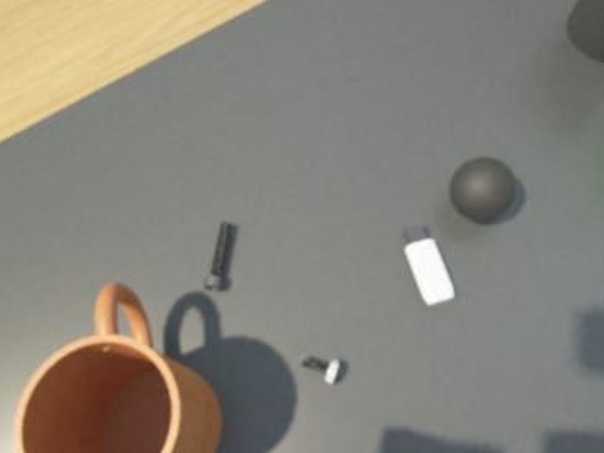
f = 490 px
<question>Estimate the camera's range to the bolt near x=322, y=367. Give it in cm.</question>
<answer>28.3</answer>
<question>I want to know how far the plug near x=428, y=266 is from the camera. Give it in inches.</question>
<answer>12.0</answer>
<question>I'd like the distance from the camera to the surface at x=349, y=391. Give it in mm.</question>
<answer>285</answer>
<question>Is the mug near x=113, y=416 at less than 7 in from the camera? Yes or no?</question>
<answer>No.</answer>
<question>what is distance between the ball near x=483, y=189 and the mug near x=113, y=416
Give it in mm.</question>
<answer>255</answer>
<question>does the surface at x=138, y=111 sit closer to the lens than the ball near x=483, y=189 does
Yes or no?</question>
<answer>No.</answer>
